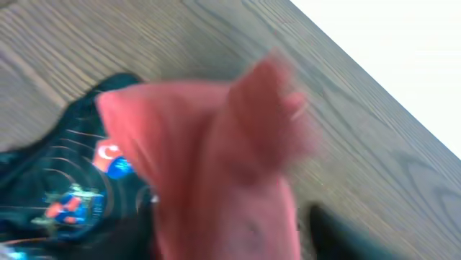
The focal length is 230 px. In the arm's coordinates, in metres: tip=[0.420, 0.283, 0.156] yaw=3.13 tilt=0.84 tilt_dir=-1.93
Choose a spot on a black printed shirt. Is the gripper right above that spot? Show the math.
Black printed shirt: pixel (57, 188)
Spot straight below the gripper: (173, 209)
Error right in the picture ~ -0.101 m
Error up in the picture ~ 0.016 m
Picture right, in the arm's axes = (cos(yaw), sin(yaw)) = (cos(3.13), sin(3.13)) = (-1.000, 0.012)
Picture up, in the arm's axes = (-sin(yaw), cos(yaw)) = (-0.012, -1.000)
Move = error right * picture right + error up * picture up = -0.101 * (-1.000, 0.012) + 0.016 * (-0.012, -1.000) = (0.101, -0.017) m
Goal = tip + move = (0.420, 0.283) + (0.101, -0.017) = (0.521, 0.266) m
Length of the move = sqrt(0.101**2 + (-0.017)**2) = 0.102 m
Lined up (within 0.02 m)? 0.102 >= 0.02, so no
